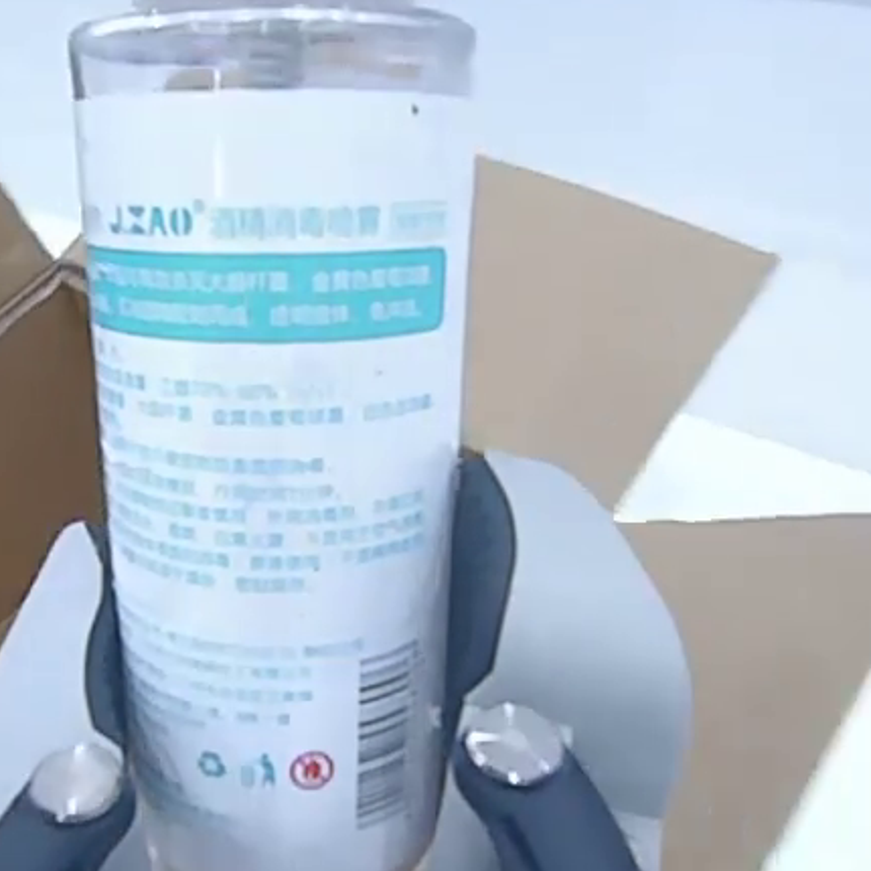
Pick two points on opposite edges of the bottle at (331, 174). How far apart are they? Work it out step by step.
Real size: about 3.7 cm
Opposite edges: (82, 174), (470, 174)
Apparent size = 470 - 82 = 388 px
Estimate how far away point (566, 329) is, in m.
0.361
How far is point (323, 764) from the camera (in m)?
0.103
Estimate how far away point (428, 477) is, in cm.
10.1
